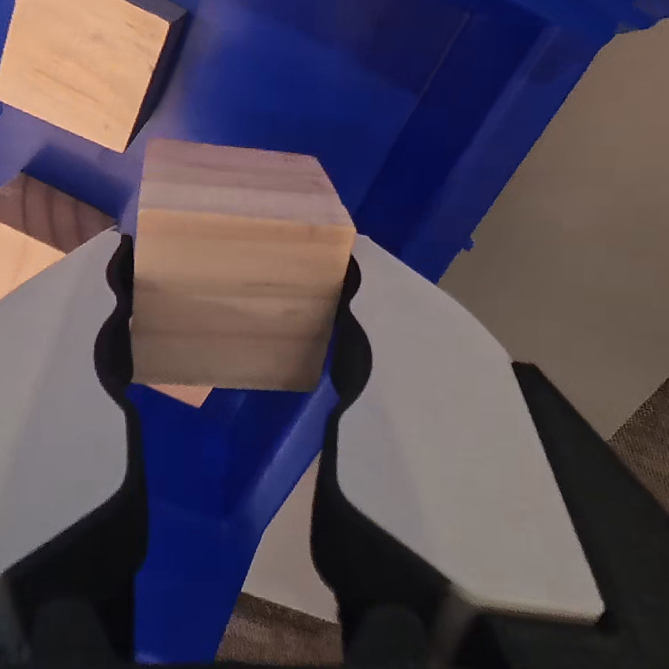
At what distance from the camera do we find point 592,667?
0.064 meters

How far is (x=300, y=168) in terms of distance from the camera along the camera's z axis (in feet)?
0.437

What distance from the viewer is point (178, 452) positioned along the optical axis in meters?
0.248

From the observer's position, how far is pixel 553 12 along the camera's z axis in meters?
0.148

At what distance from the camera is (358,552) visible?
0.074 metres

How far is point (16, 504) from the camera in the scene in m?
0.066

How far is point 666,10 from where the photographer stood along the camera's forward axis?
11.8 cm

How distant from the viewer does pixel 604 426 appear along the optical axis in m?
0.291

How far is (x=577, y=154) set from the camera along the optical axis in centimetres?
22.4
